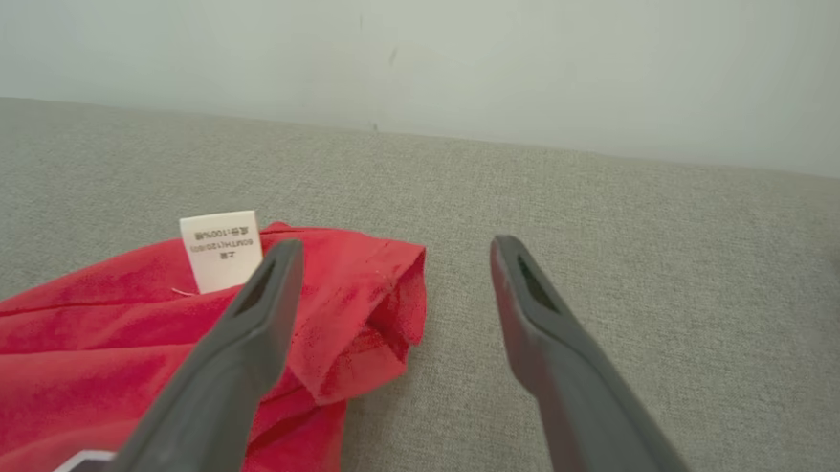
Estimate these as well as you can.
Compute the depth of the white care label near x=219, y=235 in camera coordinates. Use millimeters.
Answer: 163 millimeters
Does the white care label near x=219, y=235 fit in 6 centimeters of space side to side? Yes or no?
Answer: yes
